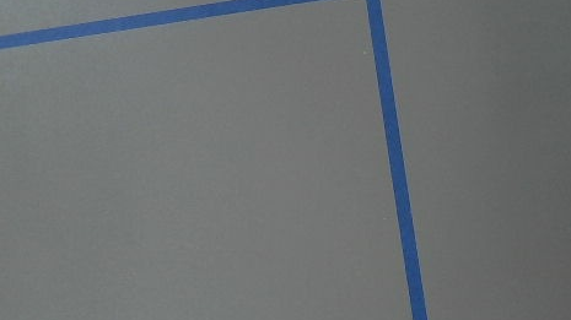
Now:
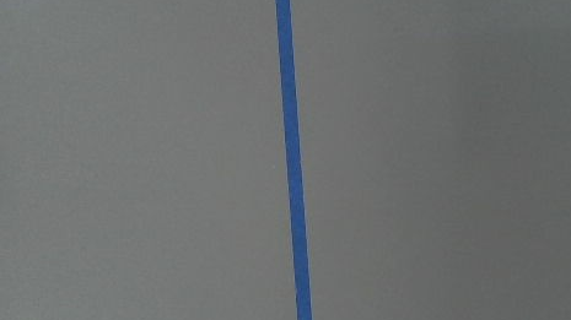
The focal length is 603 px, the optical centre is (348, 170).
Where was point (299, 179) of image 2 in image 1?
[410, 230]
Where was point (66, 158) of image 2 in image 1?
[188, 224]
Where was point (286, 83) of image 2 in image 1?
[391, 136]
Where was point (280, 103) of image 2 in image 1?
[386, 156]
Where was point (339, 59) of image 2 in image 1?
[441, 108]
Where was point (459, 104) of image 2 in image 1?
[567, 143]
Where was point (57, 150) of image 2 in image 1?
[179, 217]
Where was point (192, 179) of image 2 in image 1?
[306, 237]
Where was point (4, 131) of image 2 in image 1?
[130, 203]
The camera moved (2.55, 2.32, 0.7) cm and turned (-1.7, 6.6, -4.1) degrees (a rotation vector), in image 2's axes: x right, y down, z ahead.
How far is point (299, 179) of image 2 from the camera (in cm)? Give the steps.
Same point in image 1: (410, 230)
Lens distortion: small
Corrected for the turn = (410, 230) rotated by (1.7, -6.6, 4.1) degrees = (337, 214)
Disparity in x = 337 - 299 = 38 px
Pixels from centre = 337 - 348 = -11 px
Depth = (focal length × move right - pixels from centre × move ahead) / disparity = (603 × 2.55 - (-11) × 0.7) / 38 = (1537.65 - (-7.7)) / 38 = 1545.35 / 38 = 40.7 cm
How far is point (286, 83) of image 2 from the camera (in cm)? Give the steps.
Same point in image 1: (391, 136)
Lens distortion: small
Corrected for the turn = (391, 136) rotated by (1.7, -6.6, 4.1) degrees = (324, 119)
Disparity in x = 324 - 286 = 38 px
Pixels from centre = 324 - 348 = -24 px
Depth = (focal length × move right - pixels from centre × move ahead) / disparity = (603 × 2.55 - (-24) × 0.7) / 38 = (1537.65 - (-16.8)) / 38 = 1554.45 / 38 = 40.9 cm
